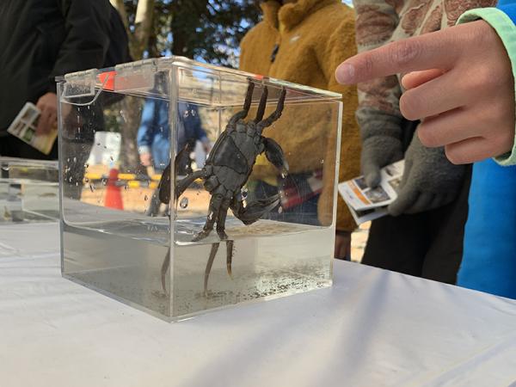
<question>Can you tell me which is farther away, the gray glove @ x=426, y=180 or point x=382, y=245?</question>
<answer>I'd go with point x=382, y=245.</answer>
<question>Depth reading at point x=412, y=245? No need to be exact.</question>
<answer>I'd say 125 centimetres.</answer>
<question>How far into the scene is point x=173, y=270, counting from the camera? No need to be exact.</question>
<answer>66 centimetres or so.</answer>
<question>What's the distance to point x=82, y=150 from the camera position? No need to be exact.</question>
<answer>Point x=82, y=150 sits about 78 centimetres away.</answer>
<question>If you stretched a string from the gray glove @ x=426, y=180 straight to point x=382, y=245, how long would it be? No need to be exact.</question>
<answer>About 23 centimetres apart.</answer>
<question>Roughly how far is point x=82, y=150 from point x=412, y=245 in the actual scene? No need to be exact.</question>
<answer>About 67 centimetres, straight-line.</answer>
